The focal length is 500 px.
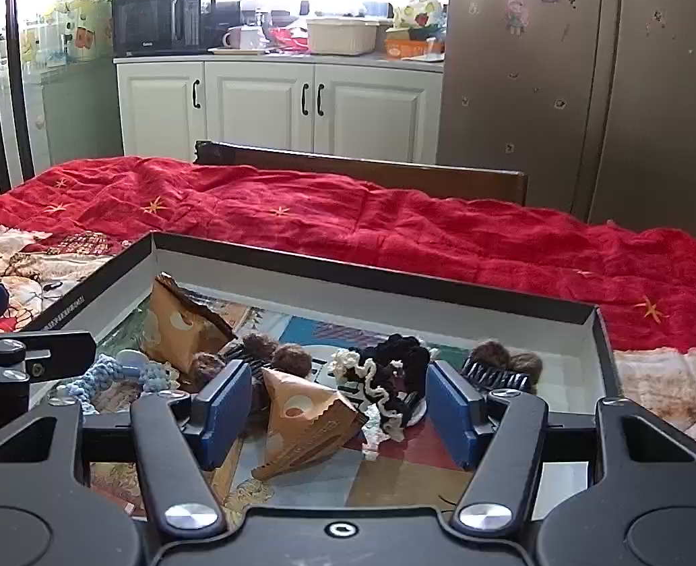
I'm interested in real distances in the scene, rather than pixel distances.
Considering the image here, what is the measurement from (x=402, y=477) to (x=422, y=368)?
6.2 centimetres

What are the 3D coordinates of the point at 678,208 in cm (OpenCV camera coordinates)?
(91.8, -19.1, 116.5)

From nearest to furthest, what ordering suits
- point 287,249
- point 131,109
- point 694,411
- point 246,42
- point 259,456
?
point 259,456
point 694,411
point 287,249
point 246,42
point 131,109

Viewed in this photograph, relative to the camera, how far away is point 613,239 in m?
0.447

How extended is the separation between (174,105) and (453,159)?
1.162 meters

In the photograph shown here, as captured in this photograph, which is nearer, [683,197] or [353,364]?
[353,364]

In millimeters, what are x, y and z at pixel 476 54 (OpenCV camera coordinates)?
(330, -573, 1153)

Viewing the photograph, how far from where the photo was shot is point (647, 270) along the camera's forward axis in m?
0.403

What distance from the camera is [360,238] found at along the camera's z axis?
42.6 centimetres

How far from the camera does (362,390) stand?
0.226 metres

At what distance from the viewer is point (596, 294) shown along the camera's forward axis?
36.9 centimetres

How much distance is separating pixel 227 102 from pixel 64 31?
81.0 centimetres

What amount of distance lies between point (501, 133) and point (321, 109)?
0.706 meters

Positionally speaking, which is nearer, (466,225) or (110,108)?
(466,225)

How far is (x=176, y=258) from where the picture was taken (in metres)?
0.355

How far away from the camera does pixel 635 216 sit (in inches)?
47.78

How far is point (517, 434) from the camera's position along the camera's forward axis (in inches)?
3.18
